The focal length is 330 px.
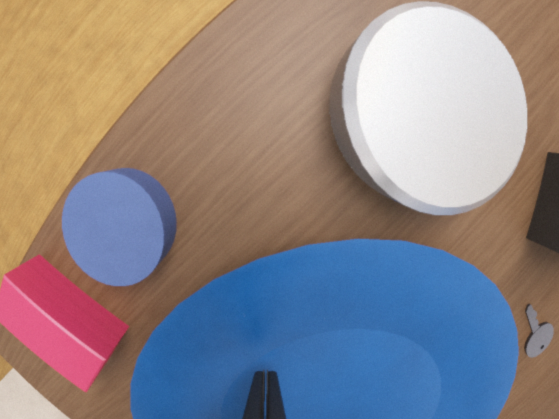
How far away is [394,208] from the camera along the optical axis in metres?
0.15

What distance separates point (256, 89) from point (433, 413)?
22.1 cm

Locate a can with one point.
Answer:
(429,108)

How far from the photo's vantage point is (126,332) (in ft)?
0.52

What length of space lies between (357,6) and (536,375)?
11.04 inches

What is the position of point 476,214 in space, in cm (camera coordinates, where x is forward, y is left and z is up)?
(15.2, -10.3, -0.2)

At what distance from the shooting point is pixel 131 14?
820mm

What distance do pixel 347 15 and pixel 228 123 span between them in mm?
74

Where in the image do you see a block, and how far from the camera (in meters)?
(58, 321), 0.123 meters

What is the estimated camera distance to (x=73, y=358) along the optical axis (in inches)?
4.92

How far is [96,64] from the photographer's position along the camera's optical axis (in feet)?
2.77

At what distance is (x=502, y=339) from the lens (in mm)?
152

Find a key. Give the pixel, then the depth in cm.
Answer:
(537, 334), 16.7 cm

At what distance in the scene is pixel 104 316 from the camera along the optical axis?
0.15 metres

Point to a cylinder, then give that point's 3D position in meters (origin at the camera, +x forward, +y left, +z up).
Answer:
[119,225], at (0.127, 0.066, -0.006)

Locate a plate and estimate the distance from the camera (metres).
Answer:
(335, 353), 0.160 metres

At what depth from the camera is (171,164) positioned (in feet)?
0.47

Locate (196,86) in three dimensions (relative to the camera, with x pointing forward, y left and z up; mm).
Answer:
(136, 36, 54)
